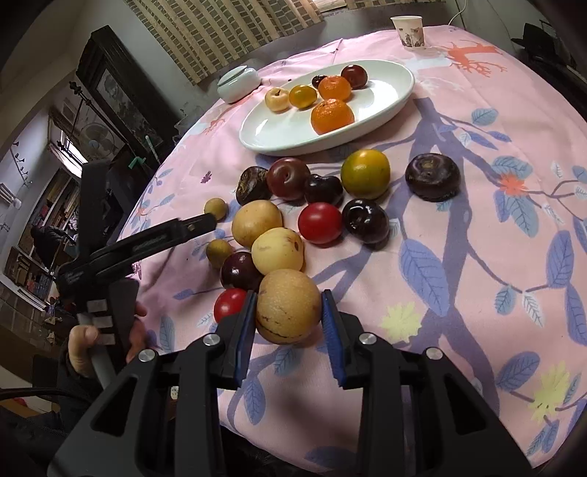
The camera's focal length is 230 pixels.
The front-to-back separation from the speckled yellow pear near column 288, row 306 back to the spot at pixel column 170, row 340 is 6.8 centimeters.
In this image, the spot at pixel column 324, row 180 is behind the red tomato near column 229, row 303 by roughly 2.9 centimeters.
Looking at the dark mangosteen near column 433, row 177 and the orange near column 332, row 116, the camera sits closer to the dark mangosteen.
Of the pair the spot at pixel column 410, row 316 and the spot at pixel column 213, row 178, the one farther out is the spot at pixel column 213, row 178.
